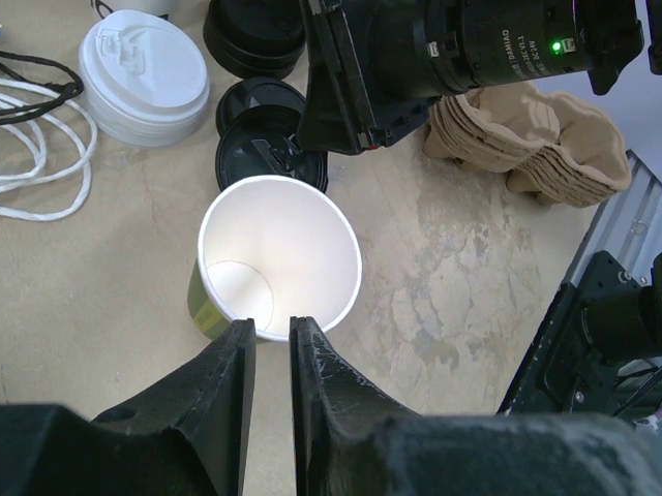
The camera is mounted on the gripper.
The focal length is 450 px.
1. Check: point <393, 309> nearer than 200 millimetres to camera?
No
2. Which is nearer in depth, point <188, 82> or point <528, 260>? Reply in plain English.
I'd say point <188, 82>.
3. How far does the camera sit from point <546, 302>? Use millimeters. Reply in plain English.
461 millimetres from the camera.
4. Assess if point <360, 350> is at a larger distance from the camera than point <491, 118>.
No
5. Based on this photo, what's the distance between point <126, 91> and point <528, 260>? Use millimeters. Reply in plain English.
I get 402 millimetres.
